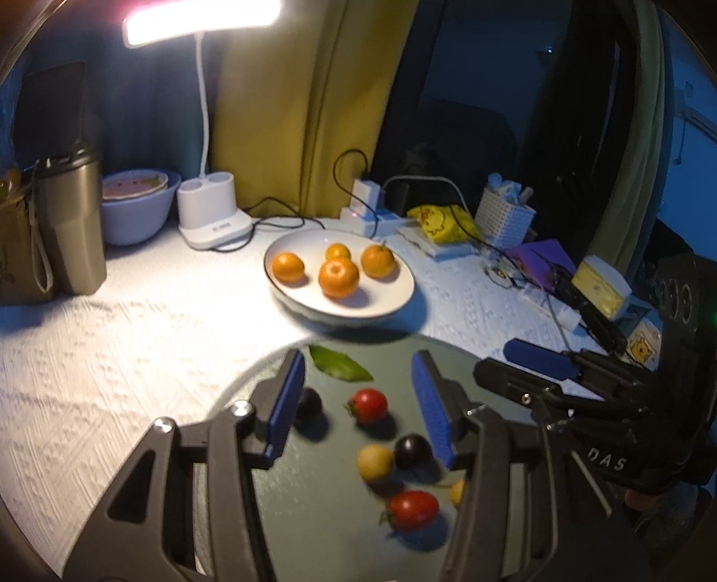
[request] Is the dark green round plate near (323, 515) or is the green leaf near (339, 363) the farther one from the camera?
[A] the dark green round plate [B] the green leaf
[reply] [B]
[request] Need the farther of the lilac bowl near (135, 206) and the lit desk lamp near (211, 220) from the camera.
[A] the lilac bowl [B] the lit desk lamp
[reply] [B]
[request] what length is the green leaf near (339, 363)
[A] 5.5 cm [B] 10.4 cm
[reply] [A]
